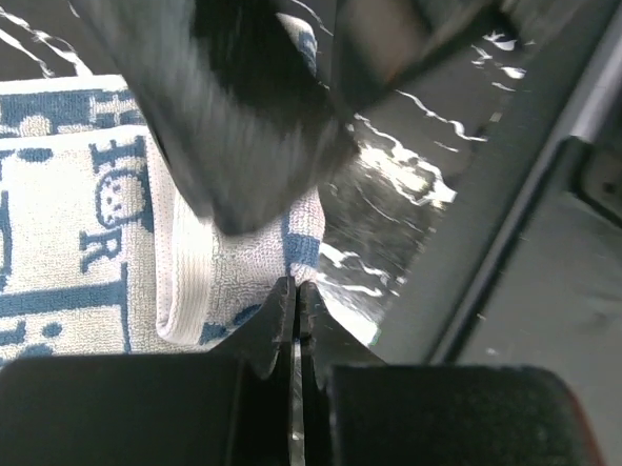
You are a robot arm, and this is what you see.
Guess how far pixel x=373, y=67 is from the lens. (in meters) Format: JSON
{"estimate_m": 0.127}

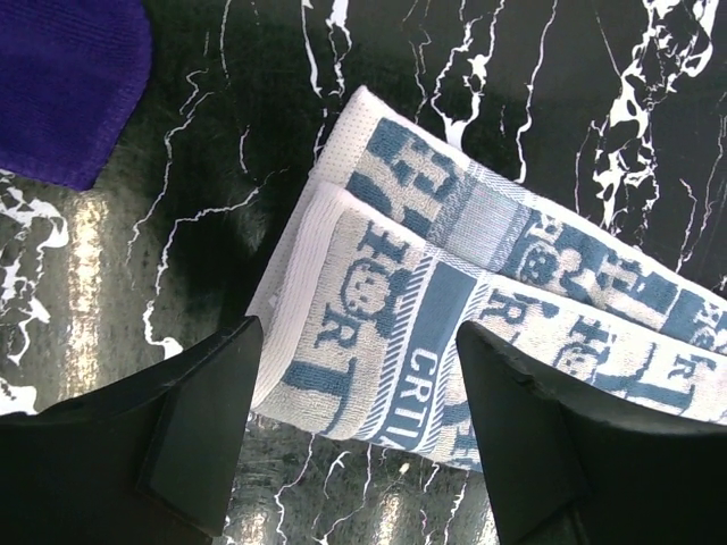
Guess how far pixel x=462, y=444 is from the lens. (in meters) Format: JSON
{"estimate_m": 0.218}

